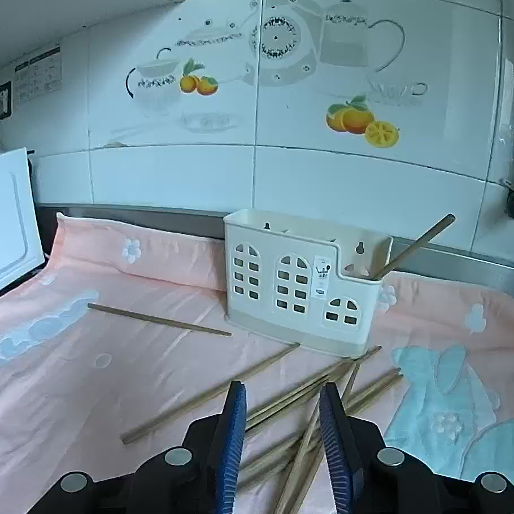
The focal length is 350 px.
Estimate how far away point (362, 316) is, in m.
0.386
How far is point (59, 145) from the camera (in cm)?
53.5
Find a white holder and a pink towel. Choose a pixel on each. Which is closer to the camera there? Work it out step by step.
White holder: pixel (297, 283), depth: about 39.2 cm
Pink towel: pixel (26, 373), depth: about 34.0 cm
Comparison: 34.0 < 39.2
Closer: pink towel
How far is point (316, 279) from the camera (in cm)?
38.0
